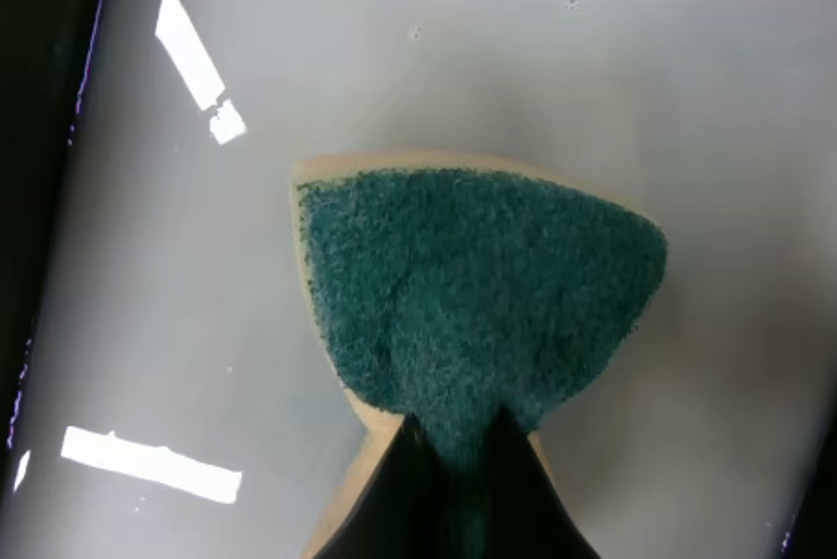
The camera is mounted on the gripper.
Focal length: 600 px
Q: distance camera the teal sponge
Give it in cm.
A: roughly 9.3 cm
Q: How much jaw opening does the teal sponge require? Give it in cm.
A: roughly 5.3 cm
